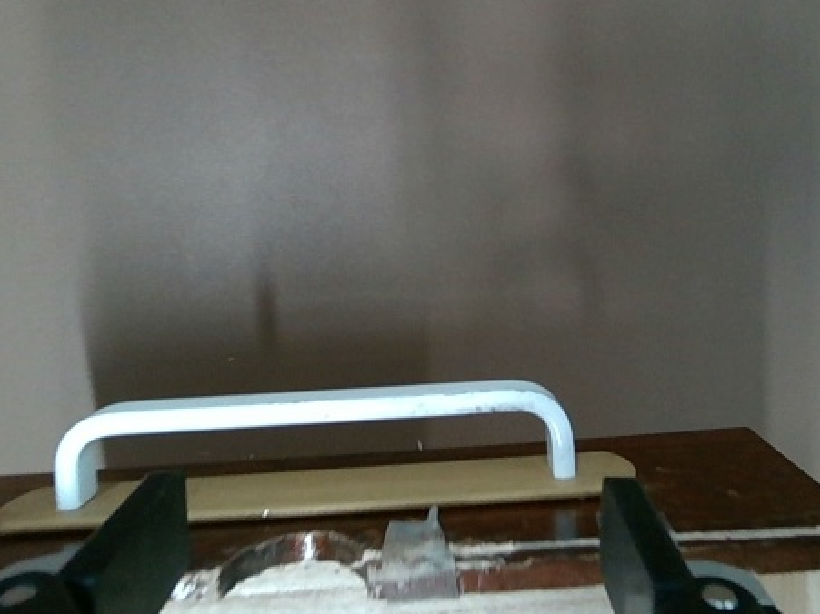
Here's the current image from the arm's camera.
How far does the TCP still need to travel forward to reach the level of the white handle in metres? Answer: 0.064
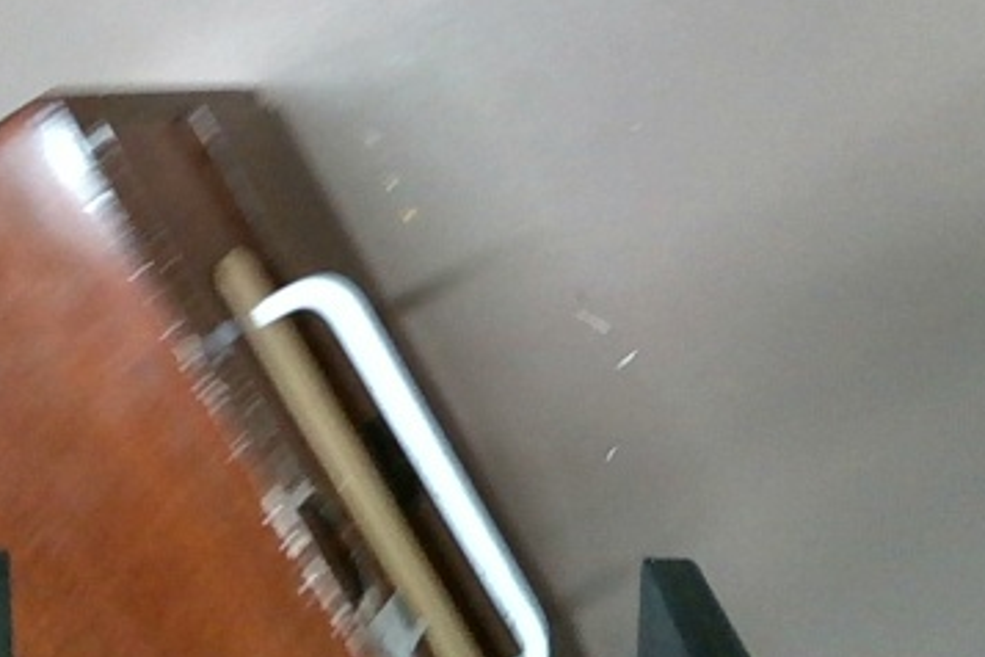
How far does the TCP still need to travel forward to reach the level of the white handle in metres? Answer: 0.206
